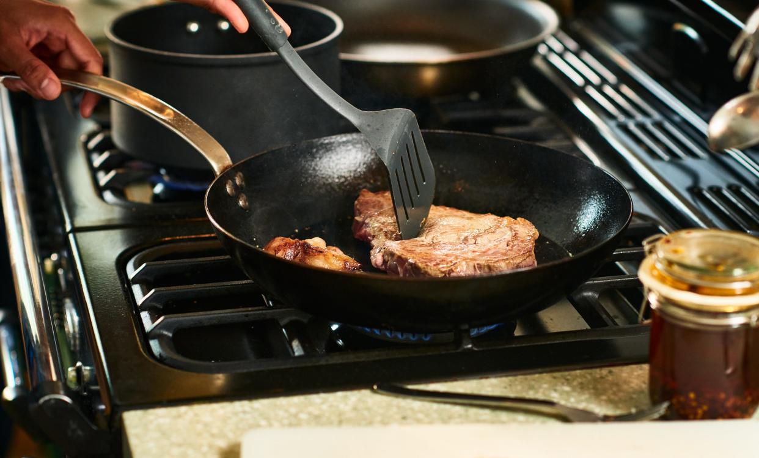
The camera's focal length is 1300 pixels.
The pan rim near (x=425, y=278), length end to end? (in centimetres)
25.0cm.
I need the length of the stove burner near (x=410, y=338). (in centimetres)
12.3cm.
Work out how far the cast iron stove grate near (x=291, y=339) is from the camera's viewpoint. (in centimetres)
87.3cm.
